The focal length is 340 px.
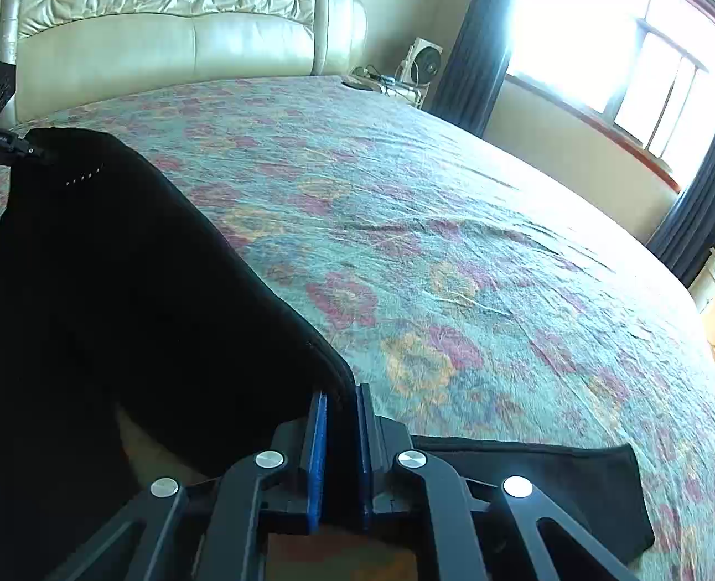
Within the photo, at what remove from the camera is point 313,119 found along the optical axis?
79.7 cm

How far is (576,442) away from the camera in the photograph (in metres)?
0.279

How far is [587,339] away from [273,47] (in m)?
1.393

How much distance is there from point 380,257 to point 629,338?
19.30 inches

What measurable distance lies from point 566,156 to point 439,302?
2650mm

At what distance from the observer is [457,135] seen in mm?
1158

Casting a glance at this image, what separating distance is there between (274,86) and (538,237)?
0.964 meters

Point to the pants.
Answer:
(563, 482)

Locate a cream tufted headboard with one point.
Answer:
(165, 23)

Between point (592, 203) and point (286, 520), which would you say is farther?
point (592, 203)

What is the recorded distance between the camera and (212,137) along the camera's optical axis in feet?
1.875

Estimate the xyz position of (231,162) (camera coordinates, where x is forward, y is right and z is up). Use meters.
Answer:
(0.507, -0.205, 0.215)

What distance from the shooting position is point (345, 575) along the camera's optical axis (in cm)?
15.8

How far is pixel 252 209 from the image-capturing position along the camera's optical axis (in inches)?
16.37

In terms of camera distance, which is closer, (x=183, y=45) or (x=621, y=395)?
(x=621, y=395)

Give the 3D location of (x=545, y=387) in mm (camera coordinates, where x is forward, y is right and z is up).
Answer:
(327, 211, -104)

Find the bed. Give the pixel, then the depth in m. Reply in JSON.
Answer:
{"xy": [452, 239], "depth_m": 0.502}

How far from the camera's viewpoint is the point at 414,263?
42.3 cm

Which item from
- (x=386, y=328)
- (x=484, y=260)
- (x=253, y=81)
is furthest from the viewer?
(x=253, y=81)

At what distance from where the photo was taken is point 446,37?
86.76 inches
